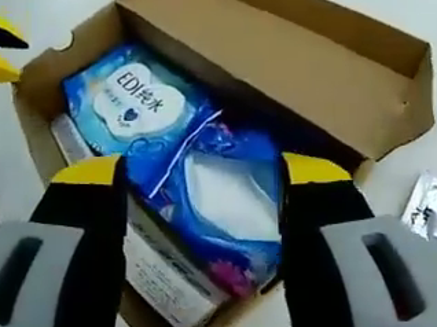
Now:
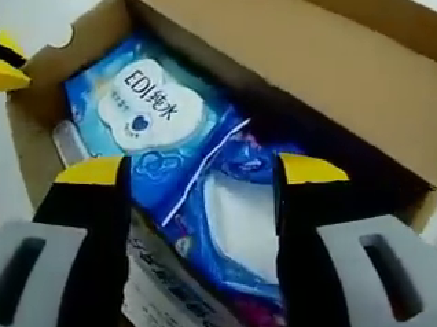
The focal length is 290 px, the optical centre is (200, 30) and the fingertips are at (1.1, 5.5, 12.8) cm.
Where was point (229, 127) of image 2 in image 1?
[205, 117]
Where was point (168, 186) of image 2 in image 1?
[154, 164]
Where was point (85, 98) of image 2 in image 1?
[81, 95]
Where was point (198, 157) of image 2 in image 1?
[180, 141]
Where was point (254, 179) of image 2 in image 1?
[226, 155]
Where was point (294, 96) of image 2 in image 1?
[261, 92]
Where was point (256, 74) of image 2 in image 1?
[231, 76]
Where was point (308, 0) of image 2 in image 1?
[279, 15]
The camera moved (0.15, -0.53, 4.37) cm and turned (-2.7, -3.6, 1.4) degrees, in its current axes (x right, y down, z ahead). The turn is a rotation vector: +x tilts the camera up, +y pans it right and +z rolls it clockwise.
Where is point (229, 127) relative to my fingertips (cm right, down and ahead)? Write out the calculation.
Match in image 1: (205, 117)
Lens distortion: small
Corrected for the turn = (205, 117) rotated by (2.7, 3.6, -1.4) degrees = (225, 102)
Parallax in y = 102 - 127 = -25 px
Pixels from centre = 102 - 30 = 72 px
Depth = (focal length × move down - pixels from centre × move ahead) / parallax = (290 × (-0.53) - 72 × 4.37) / (-25) = (-153.7 - 314.64) / (-25) = -468.34 / (-25) = 18.7 cm
Right of the camera ≈ 2.0 cm
Down from the camera ≈ 6.6 cm
Offset = (right, down, depth) - fingertips = (2.0, 6.6, 18.7) - (1.1, 5.5, 12.8) = (0.9, 1.1, 5.9) cm
Would the fingertips close on that exact spot? no
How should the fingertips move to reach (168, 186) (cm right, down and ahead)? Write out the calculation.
Match in image 1: (154, 164)
Lens distortion: too large to triangulate
Depth by eye ≈ 16.6 cm
Right of the camera ≈ -2.1 cm
Down from the camera ≈ 10.0 cm
Offset = (right, down, depth) - fingertips = (-2.1, 10.0, 16.6) - (1.1, 5.5, 12.8) = (-3.2, 4.5, 3.8) cm
Would the fingertips close on that exact spot? no
